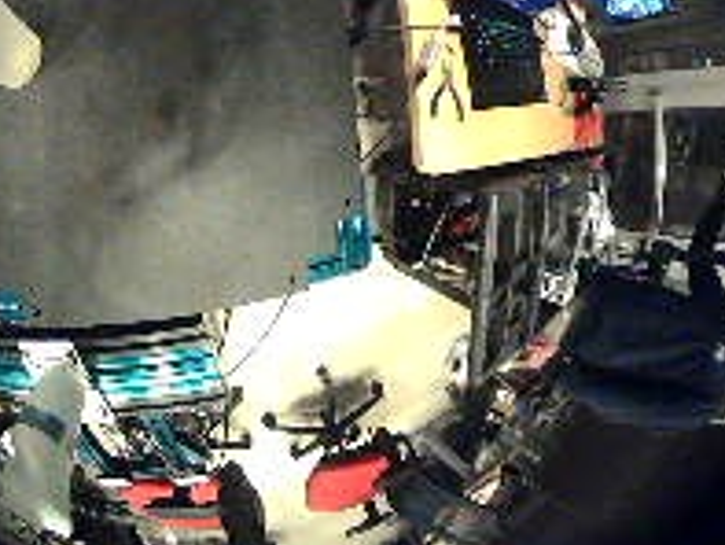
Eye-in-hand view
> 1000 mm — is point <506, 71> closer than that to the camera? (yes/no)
Yes.
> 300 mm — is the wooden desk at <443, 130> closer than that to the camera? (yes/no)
No.
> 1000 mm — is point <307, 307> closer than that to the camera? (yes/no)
No.
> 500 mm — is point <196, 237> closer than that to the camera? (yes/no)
Yes.
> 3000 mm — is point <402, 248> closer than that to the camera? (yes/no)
Yes.
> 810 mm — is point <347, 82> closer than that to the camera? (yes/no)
Yes.
